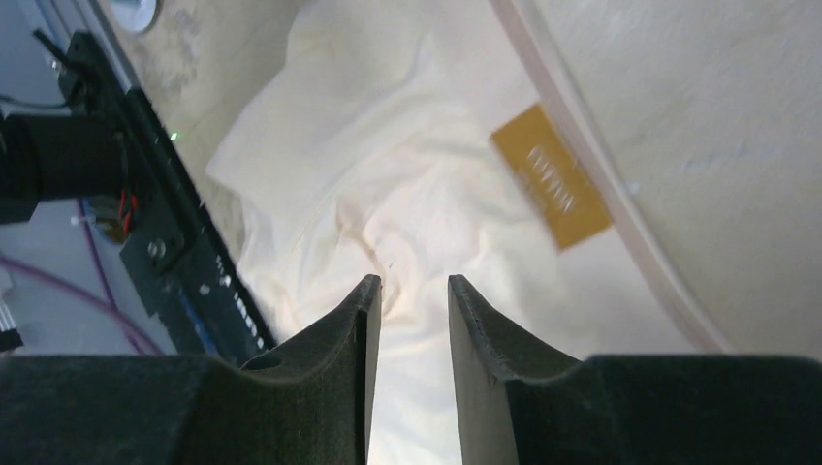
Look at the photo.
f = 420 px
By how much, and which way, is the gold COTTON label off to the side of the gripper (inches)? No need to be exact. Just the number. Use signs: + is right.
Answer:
+2
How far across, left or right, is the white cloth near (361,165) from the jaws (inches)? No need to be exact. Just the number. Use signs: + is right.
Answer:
-1
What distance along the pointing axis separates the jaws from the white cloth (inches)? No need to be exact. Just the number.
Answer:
4
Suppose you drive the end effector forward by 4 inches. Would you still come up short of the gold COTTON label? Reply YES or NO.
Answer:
NO
